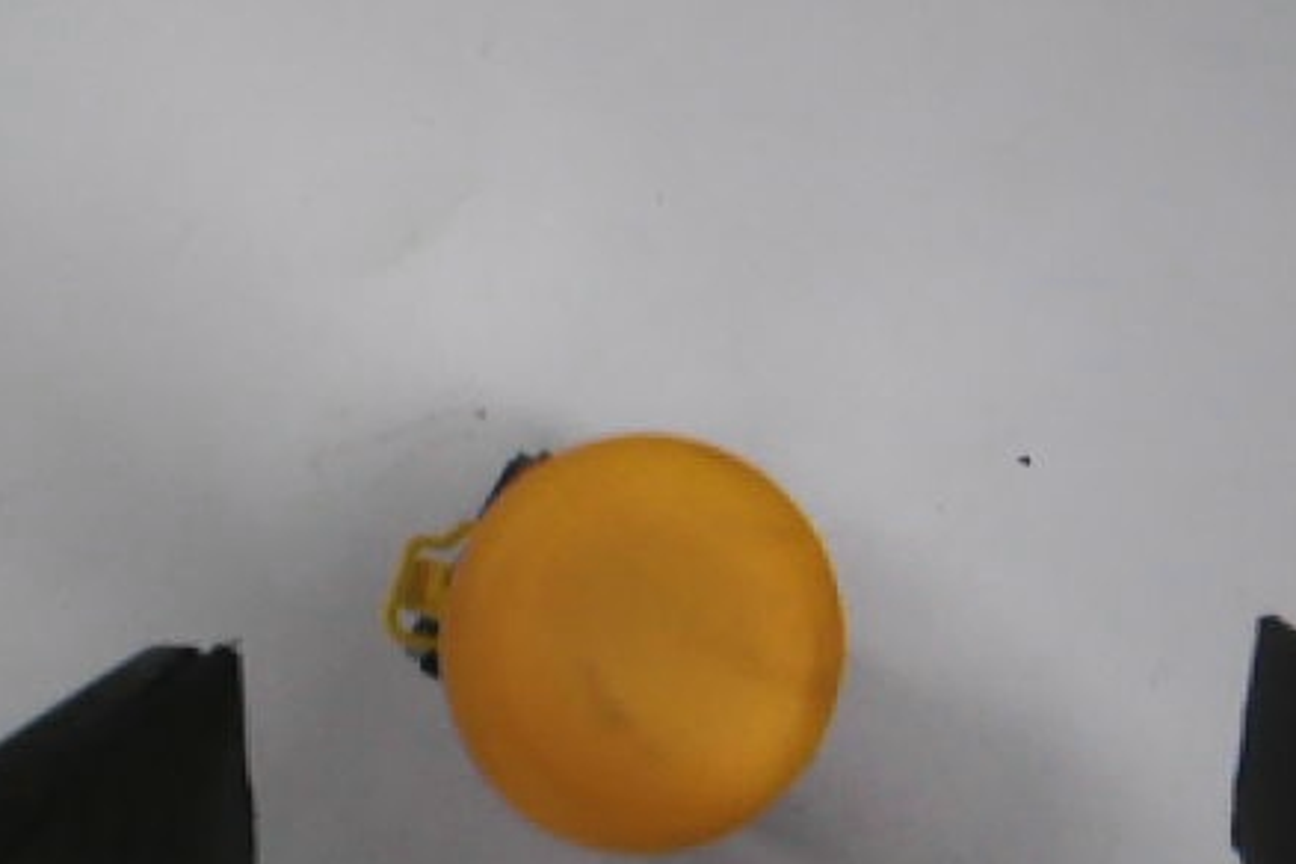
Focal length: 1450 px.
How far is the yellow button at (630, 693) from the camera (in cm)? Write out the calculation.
Actual span ~ 3.9 cm
Opposite edges: (592, 845), (693, 443)
Apparent span = sqrt((693 - 592)**2 + (845 - 443)**2) = 414 px
Depth = focal length * actual span / apparent span = 1450 * 3.9 / 414 = 13.7 cm
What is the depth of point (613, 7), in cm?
21.9
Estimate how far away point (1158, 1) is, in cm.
23.9
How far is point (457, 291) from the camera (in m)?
0.209
